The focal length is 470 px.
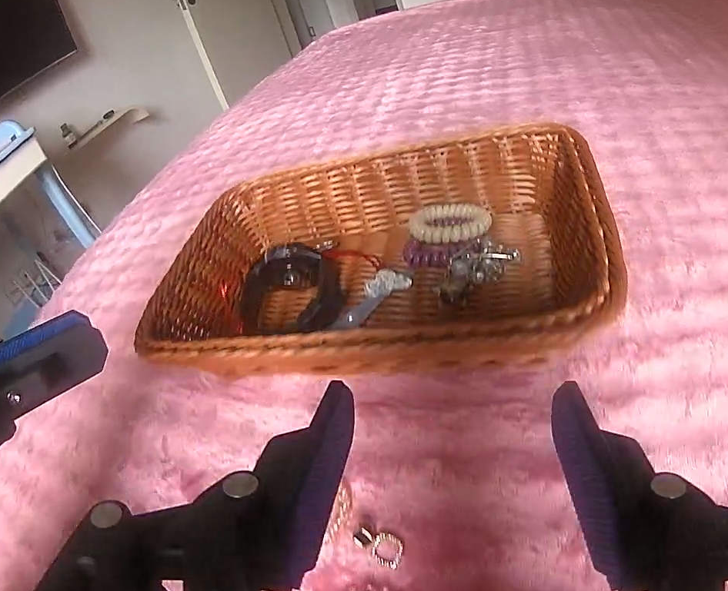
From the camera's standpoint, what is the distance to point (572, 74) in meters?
0.499

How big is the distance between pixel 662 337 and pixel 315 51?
3.611 feet

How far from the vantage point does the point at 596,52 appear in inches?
21.32

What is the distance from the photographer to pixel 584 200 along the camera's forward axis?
22.8 cm

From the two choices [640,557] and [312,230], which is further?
[312,230]

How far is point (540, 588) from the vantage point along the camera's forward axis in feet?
0.516

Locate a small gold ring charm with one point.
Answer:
(382, 546)

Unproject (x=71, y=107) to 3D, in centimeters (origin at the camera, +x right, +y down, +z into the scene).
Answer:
(-120.1, -71.0, 151.8)

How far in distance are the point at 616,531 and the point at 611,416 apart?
0.160 meters

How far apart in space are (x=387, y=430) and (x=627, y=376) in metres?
0.128

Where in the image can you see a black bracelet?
[324,293]

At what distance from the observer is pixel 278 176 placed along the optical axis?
38.0cm

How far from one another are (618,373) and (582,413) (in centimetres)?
14.2

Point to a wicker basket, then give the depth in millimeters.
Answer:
(582, 212), 229 millimeters

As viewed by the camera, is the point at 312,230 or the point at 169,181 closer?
the point at 312,230

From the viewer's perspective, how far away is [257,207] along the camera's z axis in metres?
0.393

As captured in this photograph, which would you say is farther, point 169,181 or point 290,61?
point 290,61

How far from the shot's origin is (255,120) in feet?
2.447

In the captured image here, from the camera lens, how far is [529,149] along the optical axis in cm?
30.7

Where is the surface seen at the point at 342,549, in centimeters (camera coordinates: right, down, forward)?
(-1.5, 11.9, 20.2)
